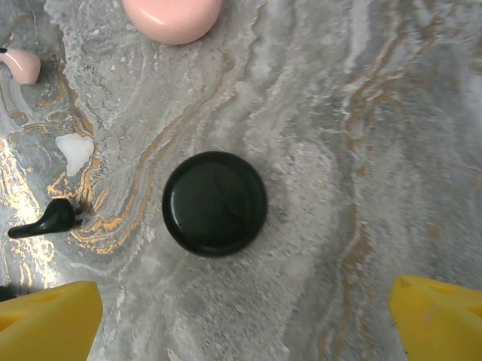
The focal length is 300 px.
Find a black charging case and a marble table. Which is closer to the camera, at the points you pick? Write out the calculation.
Black charging case: pixel (215, 203), depth ≈ 13.2 cm
Marble table: pixel (361, 113), depth ≈ 15.8 cm
Compare the depths: 13.2 < 15.8
Closer to the camera: black charging case
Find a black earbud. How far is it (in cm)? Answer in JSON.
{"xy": [45, 220], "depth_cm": 13.3}
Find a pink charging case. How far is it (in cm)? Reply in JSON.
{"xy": [171, 15], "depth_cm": 13.8}
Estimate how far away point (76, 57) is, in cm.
15.3
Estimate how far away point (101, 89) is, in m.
0.152
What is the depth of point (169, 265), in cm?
14.5
